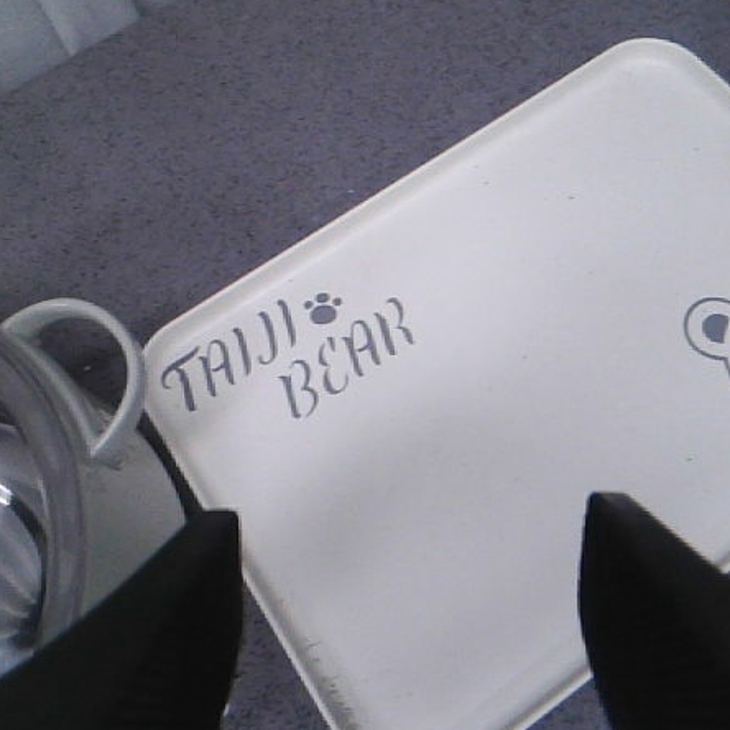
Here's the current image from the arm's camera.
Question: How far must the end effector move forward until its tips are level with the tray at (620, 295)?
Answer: about 31.8 cm

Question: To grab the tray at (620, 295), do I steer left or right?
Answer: right

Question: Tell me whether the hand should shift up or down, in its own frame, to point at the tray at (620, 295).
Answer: down

